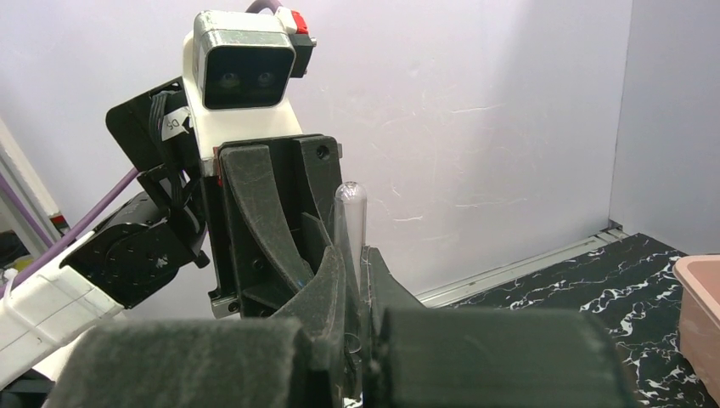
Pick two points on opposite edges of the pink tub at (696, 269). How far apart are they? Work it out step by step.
Real size ≈ 15.8 cm
Edges: (696, 256), (696, 374)
Size in pixels = 374 - 256 = 118 px
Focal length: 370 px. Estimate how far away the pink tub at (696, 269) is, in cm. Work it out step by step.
Distance = focal length · real size / size in pixels = 370 · 15.8 / 118 = 49.5 cm
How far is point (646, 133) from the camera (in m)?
0.701
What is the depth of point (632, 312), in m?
0.592
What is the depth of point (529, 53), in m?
0.643
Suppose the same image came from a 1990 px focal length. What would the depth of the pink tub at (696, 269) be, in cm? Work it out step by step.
Distance = focal length · real size / size in pixels = 1990 · 15.8 / 118 = 266.5 cm
